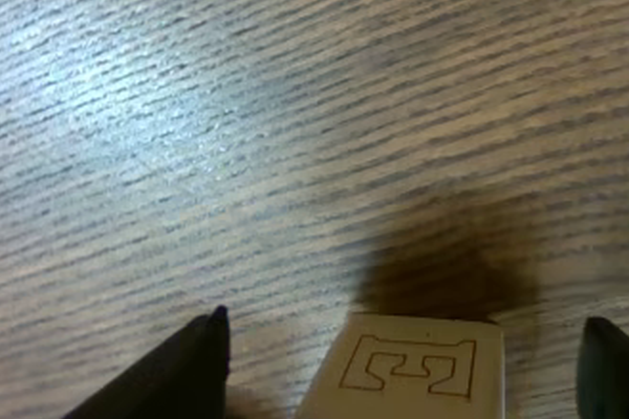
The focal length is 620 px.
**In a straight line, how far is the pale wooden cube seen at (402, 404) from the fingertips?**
0.8 centimeters

